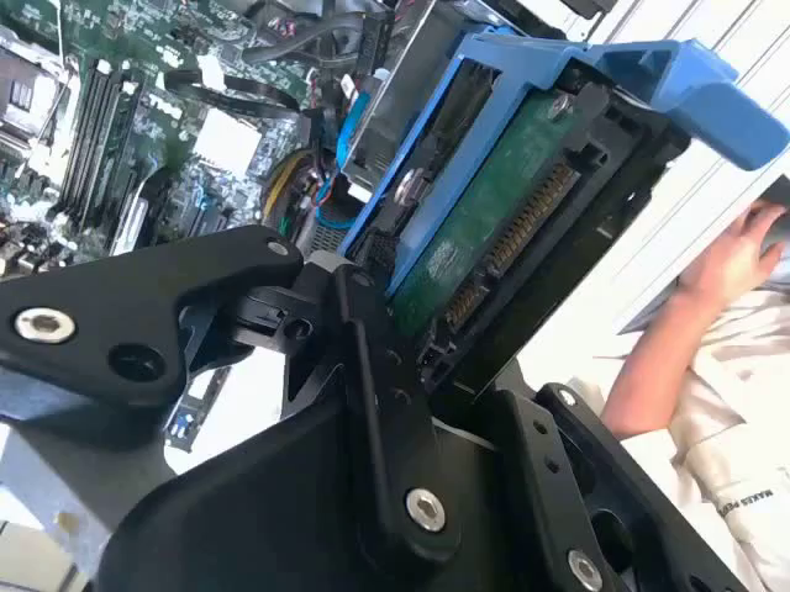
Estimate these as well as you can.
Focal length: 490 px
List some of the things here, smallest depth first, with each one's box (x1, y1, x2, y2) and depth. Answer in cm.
- black ribbon cable: [164, 69, 300, 121], 26.2 cm
- blue cable: [316, 92, 370, 231], 32.3 cm
- green computer motherboard: [0, 0, 315, 261], 41.2 cm

